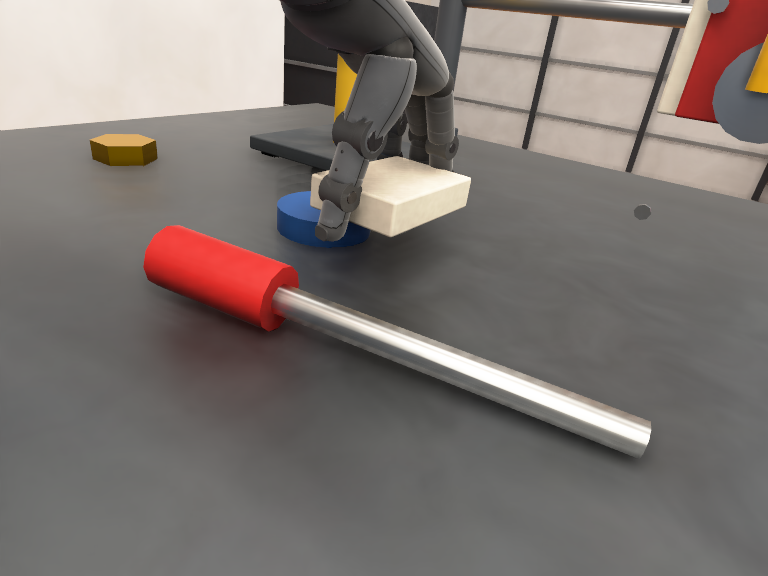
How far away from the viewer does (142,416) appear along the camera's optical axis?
19.2 centimetres

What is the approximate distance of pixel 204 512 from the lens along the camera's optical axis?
0.159 metres

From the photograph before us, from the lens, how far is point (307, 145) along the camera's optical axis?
523 mm

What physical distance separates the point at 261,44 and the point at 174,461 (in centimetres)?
209.0

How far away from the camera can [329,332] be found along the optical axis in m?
0.234

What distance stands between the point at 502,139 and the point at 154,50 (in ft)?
13.611

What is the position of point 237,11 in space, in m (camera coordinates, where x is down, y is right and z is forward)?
(-0.999, -0.530, 1.824)

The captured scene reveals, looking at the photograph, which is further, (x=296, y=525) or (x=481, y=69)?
(x=481, y=69)

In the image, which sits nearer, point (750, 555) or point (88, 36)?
point (750, 555)

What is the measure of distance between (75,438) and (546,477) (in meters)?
0.171

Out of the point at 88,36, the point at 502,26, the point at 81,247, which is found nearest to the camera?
the point at 81,247

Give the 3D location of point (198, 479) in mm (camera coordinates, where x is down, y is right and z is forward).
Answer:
(64, -62, 170)

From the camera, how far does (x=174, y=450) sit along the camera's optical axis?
7.07 inches

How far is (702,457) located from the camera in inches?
8.08

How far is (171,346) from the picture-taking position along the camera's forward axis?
23.3 cm

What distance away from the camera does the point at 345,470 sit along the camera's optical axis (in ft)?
0.590

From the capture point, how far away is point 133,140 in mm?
478

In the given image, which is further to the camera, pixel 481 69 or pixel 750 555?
pixel 481 69

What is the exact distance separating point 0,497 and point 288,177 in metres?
0.374

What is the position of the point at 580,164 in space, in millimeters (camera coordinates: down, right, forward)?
(-168, 267, 686)

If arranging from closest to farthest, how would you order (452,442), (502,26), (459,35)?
(452,442)
(459,35)
(502,26)

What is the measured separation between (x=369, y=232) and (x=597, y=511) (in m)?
0.249

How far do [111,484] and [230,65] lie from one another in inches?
78.33
